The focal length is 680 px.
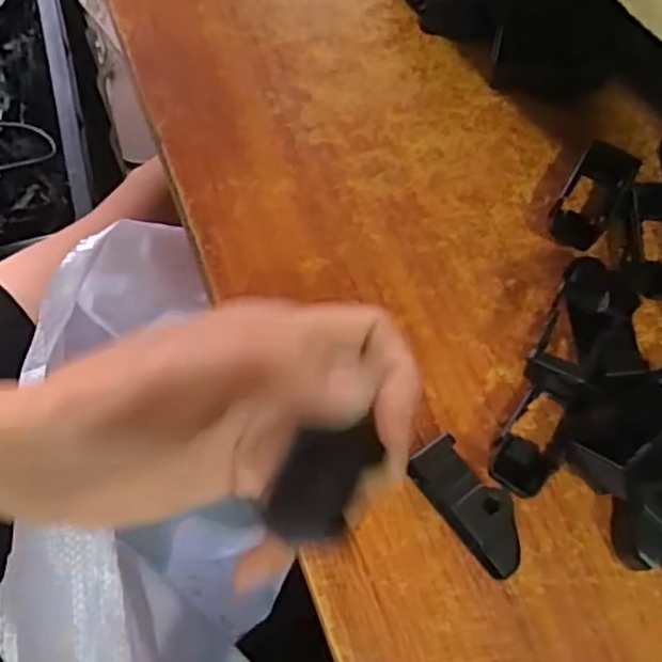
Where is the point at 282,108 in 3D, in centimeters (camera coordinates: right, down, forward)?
(-2.2, -10.1, 31.0)

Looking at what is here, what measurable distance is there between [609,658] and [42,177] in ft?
2.063

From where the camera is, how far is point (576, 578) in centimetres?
24.4

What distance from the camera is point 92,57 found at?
1008 mm

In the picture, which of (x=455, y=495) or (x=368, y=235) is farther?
(x=368, y=235)

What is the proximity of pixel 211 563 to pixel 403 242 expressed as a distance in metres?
0.434

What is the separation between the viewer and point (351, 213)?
0.292m

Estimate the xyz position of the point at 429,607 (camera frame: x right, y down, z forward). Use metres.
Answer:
(0.034, 0.096, 0.239)

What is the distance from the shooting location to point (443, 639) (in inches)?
9.28

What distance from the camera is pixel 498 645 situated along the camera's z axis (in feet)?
0.774

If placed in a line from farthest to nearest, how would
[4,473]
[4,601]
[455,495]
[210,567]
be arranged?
[210,567] → [4,601] → [455,495] → [4,473]

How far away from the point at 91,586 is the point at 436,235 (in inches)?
8.48

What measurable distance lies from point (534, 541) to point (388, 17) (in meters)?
0.245

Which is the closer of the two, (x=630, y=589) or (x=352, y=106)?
(x=630, y=589)

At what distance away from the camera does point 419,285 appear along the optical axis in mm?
280

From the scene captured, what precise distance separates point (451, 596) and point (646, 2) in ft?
0.650

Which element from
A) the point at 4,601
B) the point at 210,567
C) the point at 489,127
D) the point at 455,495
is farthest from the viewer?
the point at 210,567

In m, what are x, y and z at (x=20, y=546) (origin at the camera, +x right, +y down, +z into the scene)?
(-0.126, 0.087, 0.278)

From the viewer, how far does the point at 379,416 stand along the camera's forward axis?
0.622 ft

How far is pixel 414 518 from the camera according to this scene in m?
0.249

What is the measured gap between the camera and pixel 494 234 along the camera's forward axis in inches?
11.42

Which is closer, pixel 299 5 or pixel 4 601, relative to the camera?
pixel 4 601

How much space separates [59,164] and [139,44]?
39.3cm
